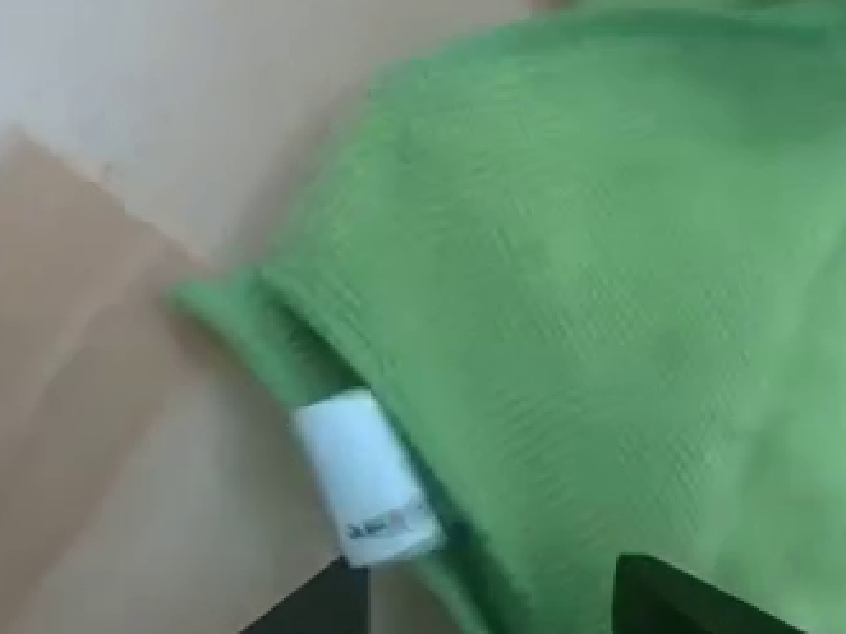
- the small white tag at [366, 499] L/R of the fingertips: left
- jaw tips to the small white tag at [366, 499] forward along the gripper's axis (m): 0.006
